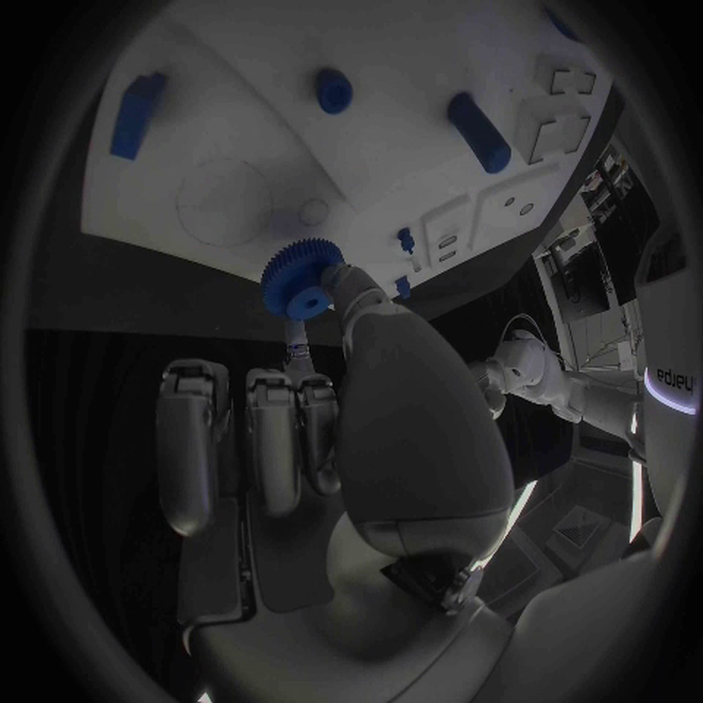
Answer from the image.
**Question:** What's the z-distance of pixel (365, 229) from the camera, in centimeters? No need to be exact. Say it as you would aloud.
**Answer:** Seventeen centimetres.

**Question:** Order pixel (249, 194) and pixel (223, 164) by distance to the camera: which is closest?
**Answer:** Pixel (223, 164).

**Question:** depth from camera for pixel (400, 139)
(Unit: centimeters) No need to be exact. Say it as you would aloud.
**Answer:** Eight centimetres.

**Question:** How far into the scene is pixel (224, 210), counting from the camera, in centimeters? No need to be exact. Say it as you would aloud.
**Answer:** Ten centimetres.

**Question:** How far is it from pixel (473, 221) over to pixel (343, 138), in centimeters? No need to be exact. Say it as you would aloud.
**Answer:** Nineteen centimetres.

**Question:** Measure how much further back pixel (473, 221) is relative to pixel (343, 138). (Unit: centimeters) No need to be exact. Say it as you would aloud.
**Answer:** Eleven centimetres.

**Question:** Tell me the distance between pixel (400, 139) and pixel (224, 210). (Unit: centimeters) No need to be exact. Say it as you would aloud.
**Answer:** Eleven centimetres.

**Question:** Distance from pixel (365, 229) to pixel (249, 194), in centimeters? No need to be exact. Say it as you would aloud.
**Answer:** Ten centimetres.

